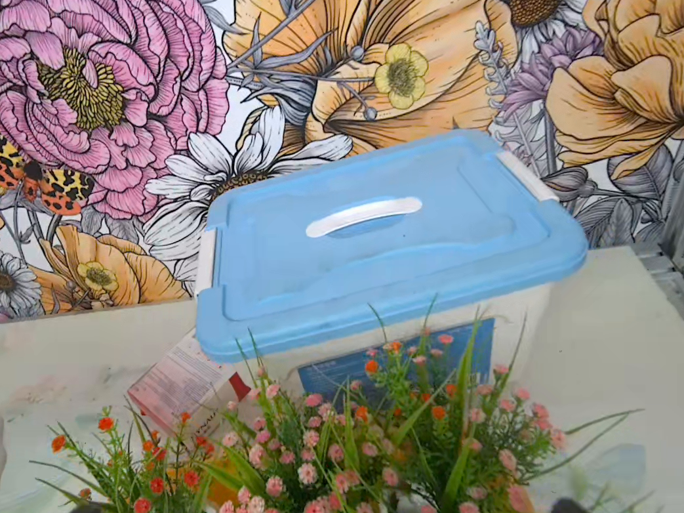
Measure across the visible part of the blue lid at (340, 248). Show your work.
Physical span: about 31.8 cm
Opposite edges: (201, 285), (551, 193)
Span in the image = sqrt((551 - 201)^2 + (285 - 193)^2) = 362 px
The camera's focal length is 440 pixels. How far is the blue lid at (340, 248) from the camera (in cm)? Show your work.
Distance from the camera = focal length * physical span / span in the image = 440 * 31.8 / 362 = 38.7 cm
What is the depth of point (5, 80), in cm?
53.9
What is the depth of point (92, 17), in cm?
48.9
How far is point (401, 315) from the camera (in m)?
0.341
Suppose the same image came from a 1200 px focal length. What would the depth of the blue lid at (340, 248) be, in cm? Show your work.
Distance from the camera = focal length * physical span / span in the image = 1200 * 31.8 / 362 = 105.4 cm
